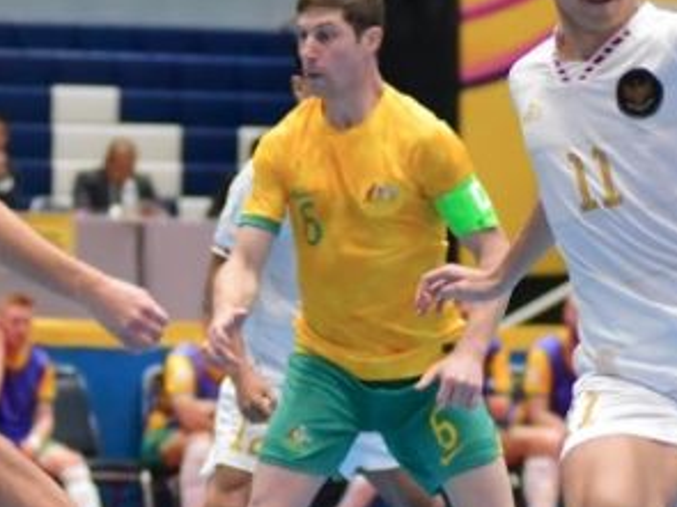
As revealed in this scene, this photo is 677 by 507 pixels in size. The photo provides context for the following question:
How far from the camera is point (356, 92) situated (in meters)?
9.44

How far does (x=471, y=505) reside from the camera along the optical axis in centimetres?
950

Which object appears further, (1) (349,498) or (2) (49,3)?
(2) (49,3)

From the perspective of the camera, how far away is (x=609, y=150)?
6.94 meters

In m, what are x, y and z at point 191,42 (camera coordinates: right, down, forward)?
(-1.30, -1.87, 27.02)

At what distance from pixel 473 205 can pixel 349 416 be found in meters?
0.75

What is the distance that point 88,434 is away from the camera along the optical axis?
711 inches

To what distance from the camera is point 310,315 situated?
9.42 m

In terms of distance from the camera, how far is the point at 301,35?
9436 mm

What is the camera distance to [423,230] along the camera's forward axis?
9.41 m

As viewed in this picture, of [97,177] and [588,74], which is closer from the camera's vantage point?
[588,74]

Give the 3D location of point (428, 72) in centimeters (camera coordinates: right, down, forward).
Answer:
(70, -143, 2399)

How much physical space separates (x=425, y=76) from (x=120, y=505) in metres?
6.82

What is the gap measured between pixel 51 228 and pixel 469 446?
1016 centimetres

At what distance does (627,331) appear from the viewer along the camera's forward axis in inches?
271

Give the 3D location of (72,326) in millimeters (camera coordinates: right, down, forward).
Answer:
(-1616, 446, 18524)

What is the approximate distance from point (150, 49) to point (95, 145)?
2.09 m

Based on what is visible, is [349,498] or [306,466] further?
[349,498]

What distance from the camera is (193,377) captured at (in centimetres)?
1790

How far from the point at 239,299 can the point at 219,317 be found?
0.35 feet

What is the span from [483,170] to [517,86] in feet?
52.7

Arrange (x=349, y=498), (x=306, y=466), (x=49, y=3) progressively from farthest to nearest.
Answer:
(x=49, y=3), (x=349, y=498), (x=306, y=466)

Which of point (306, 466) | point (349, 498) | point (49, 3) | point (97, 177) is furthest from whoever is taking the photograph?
point (49, 3)
